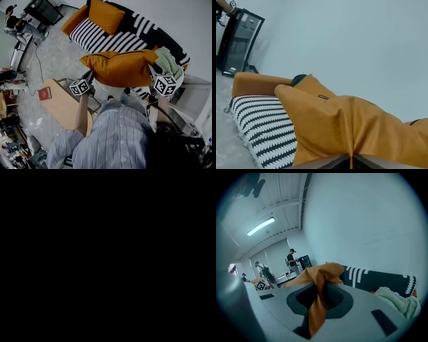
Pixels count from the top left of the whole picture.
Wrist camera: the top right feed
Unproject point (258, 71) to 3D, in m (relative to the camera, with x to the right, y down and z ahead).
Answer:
(-1.291, -0.298, 2.126)

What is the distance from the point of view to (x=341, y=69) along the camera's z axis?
3.261 feet

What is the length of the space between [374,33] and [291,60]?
1.080 metres

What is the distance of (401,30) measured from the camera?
694 millimetres

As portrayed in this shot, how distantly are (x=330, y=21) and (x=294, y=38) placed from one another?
0.607 metres

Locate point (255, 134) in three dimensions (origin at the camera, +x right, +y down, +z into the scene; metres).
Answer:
(-0.419, 0.282, 0.571)

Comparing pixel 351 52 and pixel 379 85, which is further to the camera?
pixel 351 52

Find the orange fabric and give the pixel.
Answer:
[356, 128]

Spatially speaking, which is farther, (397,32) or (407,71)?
(397,32)

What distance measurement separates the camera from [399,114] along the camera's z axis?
24.74 inches

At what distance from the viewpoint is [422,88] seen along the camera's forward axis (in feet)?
1.812

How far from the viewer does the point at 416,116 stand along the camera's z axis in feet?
1.794

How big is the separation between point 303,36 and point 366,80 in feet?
3.417

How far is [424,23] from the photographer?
0.573m

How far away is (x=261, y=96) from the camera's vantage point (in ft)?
3.081

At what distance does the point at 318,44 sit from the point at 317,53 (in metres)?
0.110

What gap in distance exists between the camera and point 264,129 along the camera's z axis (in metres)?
0.636

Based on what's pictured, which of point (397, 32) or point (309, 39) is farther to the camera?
point (309, 39)
